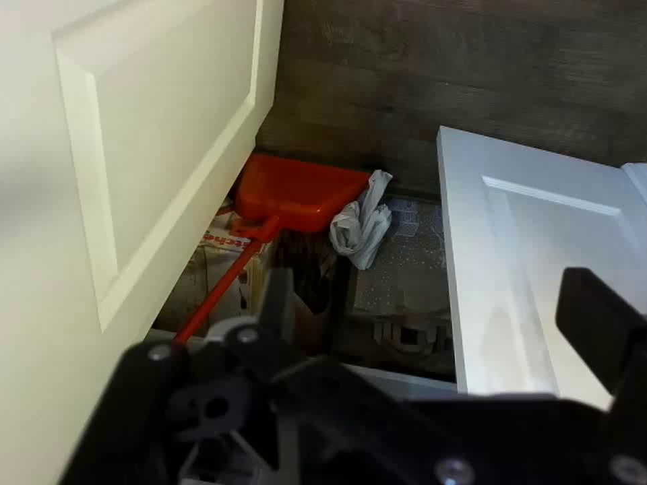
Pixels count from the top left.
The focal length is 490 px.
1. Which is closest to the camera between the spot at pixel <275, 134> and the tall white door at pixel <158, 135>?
It looks like the tall white door at pixel <158, 135> is nearer.
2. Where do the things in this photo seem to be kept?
Inside an open cupboard
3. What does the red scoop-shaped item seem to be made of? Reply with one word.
Plastic
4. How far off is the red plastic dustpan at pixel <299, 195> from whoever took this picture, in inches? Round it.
The red plastic dustpan at pixel <299, 195> sits about 44 in away.
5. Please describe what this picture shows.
An open white cabinet holds a red dustpan-like tool with a long handle, a crumpled whitish bag and some other items, with black gripper parts in the foreground.
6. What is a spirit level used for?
It is used to check whether a surface is perfectly horizontal or vertical.
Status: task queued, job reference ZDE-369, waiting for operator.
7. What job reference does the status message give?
ZDE-369
